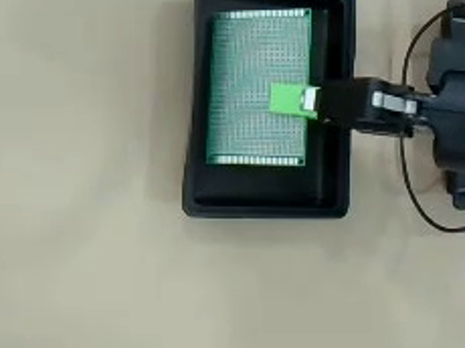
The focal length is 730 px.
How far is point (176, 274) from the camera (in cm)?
57.8
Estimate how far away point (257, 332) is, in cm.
60.6
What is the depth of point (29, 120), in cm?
52.6
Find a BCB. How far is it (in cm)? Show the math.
Location: (255, 81)
Edge pixels: (256, 164), (262, 10)
Span in pixels = √((262 − 256)² + (164 − 10)²) = 154 px
Real span ≈ 12.7 cm
Depth = focal length × real span ÷ span in pixels = 730 × 12.7 ÷ 154 = 60.2 cm
